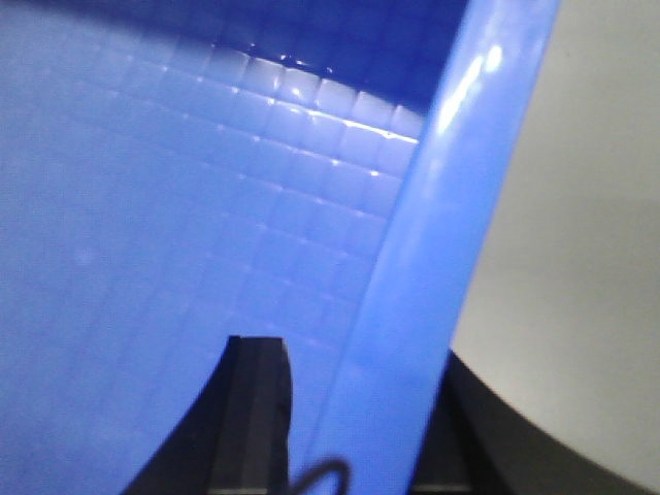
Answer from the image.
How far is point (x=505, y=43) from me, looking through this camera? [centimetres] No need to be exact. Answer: 12 cm
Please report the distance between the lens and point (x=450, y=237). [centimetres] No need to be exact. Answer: 10 cm
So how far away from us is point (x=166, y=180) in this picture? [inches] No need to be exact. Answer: 10 in
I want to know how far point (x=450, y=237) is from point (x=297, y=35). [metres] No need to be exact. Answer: 0.20 m
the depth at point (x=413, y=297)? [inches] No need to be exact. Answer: 4 in
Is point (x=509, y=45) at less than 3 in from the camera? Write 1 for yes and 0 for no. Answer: 0
